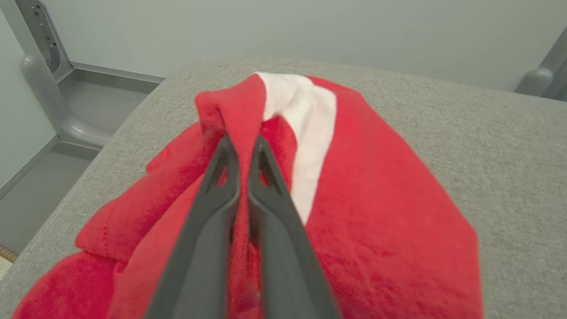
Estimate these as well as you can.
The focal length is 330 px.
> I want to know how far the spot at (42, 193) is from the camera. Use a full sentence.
The spot at (42, 193) has a depth from the camera of 521 mm.
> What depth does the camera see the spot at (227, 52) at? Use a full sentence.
The distance between the lens and the spot at (227, 52) is 628 mm.
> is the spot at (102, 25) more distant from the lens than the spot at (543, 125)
Yep.
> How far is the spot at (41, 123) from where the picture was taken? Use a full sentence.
The photo places the spot at (41, 123) at a depth of 511 mm.
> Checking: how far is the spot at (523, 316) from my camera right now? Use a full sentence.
The spot at (523, 316) sits 171 mm from the camera.
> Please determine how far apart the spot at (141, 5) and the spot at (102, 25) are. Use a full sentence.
Measured point to point, the spot at (141, 5) and the spot at (102, 25) are 123 mm apart.
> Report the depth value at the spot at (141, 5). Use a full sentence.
The spot at (141, 5) is at a depth of 588 mm.
